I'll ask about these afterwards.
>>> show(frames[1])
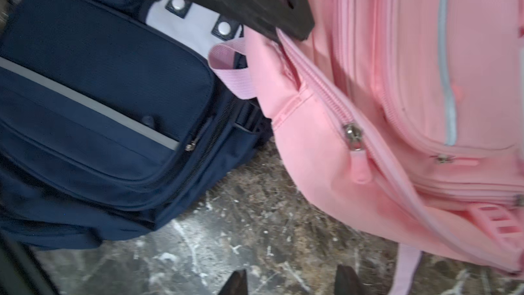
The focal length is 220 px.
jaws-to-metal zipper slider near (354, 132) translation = right: 3.5 cm, up: 4.3 cm and forward: 5.7 cm
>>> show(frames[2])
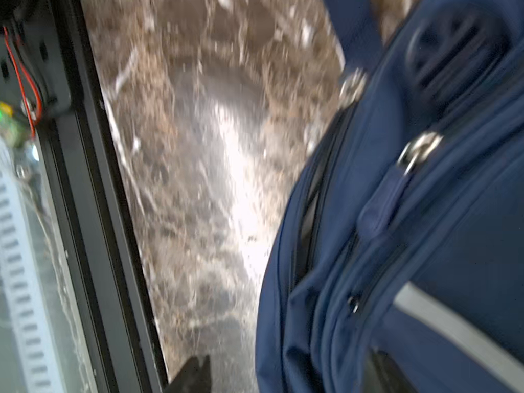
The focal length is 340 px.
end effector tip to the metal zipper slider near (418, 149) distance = 8.7 cm
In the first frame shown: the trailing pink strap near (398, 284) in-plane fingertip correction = right: 12.8 cm and down: 16.0 cm
